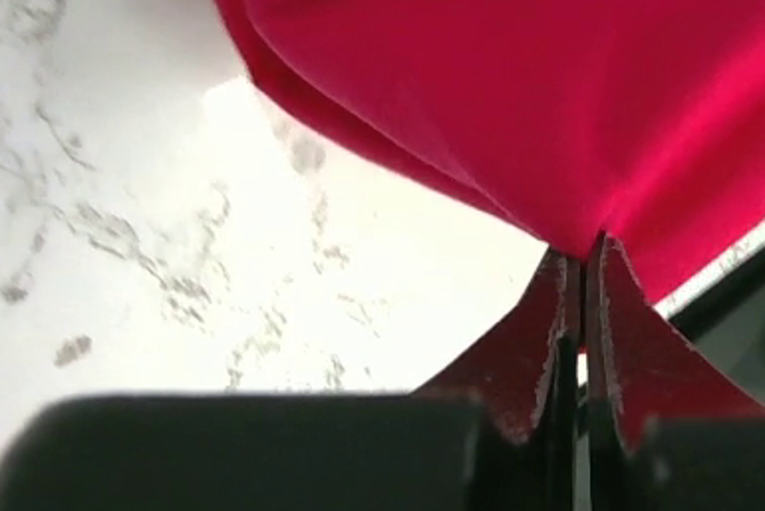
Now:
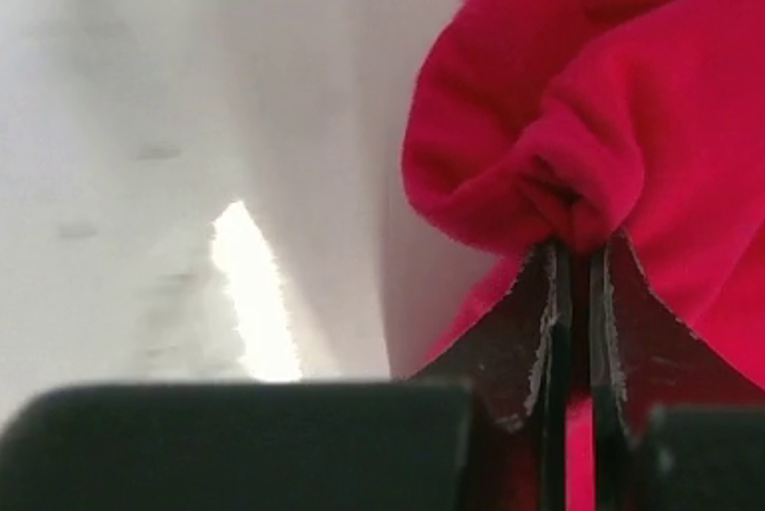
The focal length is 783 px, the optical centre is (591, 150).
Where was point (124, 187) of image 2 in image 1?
out of view
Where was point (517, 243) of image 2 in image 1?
moved
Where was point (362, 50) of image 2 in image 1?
out of view
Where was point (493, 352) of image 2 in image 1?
on the gripper
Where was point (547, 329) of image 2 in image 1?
on the gripper
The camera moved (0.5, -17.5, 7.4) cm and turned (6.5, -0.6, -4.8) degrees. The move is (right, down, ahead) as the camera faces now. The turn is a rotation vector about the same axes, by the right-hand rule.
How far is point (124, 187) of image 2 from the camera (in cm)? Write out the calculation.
Same point in image 1: out of view, so can't triangulate
Depth ~ 17.0 cm
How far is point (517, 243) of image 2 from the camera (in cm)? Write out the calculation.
Same point in image 1: it moved, so can't triangulate
Depth ~ 13.4 cm
